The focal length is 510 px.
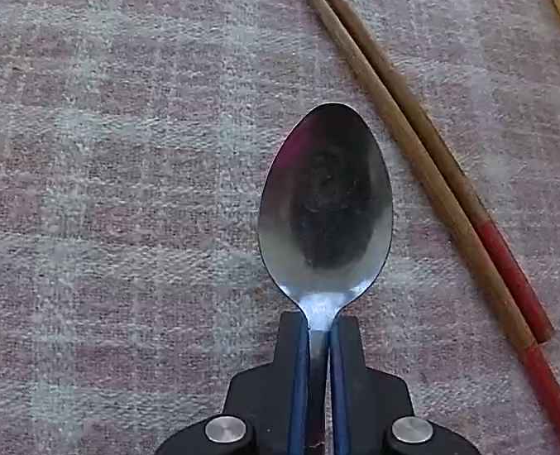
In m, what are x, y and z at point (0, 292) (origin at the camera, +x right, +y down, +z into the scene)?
(-0.075, 0.018, 0.121)

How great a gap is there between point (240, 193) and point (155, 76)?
0.05 meters

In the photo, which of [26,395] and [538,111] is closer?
[26,395]

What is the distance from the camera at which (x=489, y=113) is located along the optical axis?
0.18 meters

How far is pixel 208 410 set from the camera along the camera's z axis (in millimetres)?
127

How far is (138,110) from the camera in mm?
147

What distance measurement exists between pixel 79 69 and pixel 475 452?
5.75 inches

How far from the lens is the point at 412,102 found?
0.17 meters

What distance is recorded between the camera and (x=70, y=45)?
0.481 feet

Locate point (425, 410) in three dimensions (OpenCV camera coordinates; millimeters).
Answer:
(43, 56, 142)

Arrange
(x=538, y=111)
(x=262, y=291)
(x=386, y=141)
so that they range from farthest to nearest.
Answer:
(x=538, y=111) → (x=386, y=141) → (x=262, y=291)

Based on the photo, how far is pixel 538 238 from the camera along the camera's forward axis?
0.567 feet

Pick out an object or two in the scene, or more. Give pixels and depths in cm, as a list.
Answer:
- metal spoon (326, 208): 13.5 cm

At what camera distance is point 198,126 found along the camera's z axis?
150 millimetres

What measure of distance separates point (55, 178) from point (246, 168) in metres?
0.06

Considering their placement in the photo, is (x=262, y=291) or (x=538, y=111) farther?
(x=538, y=111)

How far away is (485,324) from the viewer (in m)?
0.16

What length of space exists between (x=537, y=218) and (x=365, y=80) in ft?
0.27
